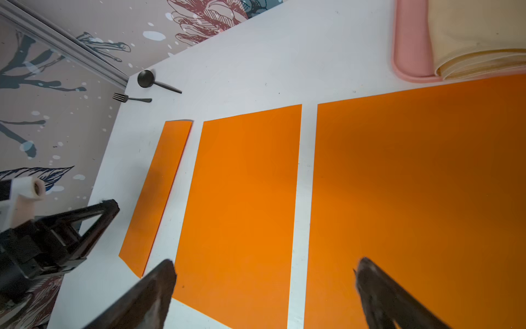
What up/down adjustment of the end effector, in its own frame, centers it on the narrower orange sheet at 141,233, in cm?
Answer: 20.5 cm down.
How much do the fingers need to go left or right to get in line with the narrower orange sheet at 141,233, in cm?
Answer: 25.5 cm left.
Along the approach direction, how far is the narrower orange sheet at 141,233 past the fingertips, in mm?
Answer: 214 mm.
